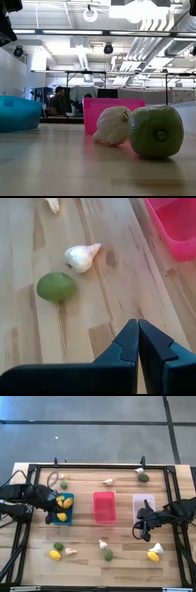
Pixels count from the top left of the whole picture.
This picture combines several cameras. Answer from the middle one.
Is the green fruit near (55, 287)'s width under 23mm?
(1) No (2) Yes
(1) No
